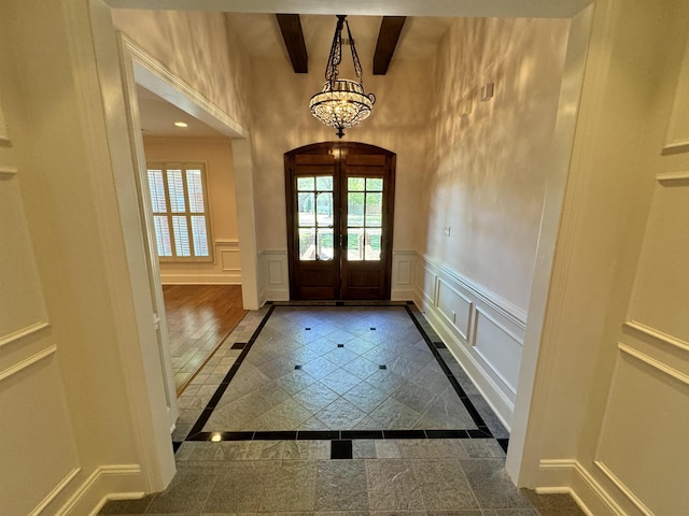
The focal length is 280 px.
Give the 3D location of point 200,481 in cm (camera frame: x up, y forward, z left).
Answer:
(-132, 164, 85)

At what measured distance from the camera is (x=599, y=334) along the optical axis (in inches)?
55.0

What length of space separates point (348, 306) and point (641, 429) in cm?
347

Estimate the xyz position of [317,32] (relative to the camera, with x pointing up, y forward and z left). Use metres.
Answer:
(2.84, 3.50, 0.35)

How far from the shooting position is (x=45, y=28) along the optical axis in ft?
3.64

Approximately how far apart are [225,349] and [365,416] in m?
1.81

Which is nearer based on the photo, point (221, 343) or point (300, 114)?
point (221, 343)

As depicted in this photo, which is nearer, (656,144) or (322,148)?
(656,144)

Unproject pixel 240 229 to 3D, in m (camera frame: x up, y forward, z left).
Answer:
(0.42, 4.12, 1.54)

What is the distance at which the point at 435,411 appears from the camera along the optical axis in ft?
7.28

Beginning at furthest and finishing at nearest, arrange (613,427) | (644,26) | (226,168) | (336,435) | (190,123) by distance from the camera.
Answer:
(226,168)
(190,123)
(336,435)
(613,427)
(644,26)

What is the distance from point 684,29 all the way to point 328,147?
3629 mm

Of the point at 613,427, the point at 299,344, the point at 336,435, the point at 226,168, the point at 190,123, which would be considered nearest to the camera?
the point at 613,427

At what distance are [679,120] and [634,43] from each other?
37 cm

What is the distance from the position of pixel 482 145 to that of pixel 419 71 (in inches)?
94.5

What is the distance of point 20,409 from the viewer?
115cm

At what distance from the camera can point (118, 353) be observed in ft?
4.49

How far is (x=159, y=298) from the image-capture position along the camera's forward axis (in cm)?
185

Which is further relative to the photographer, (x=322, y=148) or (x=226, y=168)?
(x=226, y=168)

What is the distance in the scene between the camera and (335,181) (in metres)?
4.38

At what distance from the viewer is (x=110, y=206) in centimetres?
126

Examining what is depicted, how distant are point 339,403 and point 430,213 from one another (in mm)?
2862

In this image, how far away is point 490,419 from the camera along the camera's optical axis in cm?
212
